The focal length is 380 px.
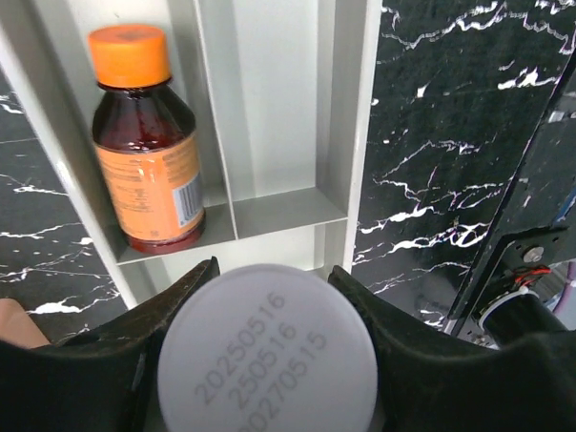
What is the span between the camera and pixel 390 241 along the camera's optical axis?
29.9cm

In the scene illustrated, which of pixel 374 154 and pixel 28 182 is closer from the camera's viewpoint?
pixel 28 182

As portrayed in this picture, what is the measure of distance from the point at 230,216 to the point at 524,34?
19.6cm

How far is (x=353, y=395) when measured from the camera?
0.070 metres

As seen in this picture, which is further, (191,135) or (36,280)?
(36,280)

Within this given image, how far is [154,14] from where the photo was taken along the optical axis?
159 mm

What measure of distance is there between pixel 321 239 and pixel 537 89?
169 millimetres

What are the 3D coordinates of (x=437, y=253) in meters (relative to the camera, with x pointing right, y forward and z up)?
(0.129, 0.325, -0.032)

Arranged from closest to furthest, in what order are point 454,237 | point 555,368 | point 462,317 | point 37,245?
point 555,368, point 37,245, point 454,237, point 462,317

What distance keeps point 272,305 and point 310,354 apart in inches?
0.49

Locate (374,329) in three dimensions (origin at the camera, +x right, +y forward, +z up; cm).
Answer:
(1.9, 8.3, -2.5)

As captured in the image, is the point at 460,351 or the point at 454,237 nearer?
the point at 460,351

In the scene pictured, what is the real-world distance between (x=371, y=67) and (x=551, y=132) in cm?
18.5

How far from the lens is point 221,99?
19.1 centimetres

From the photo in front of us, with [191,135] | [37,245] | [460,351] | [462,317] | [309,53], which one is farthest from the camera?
[462,317]

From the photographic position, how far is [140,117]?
0.148 metres

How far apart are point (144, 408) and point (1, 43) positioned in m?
0.132

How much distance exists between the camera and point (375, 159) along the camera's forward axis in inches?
9.58

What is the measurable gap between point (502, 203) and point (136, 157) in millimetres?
284

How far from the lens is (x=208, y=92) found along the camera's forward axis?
18.3 cm

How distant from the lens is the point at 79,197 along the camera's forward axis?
0.167 meters

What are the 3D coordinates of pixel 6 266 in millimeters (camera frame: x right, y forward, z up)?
(-173, 221, -31)

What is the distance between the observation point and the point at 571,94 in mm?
254
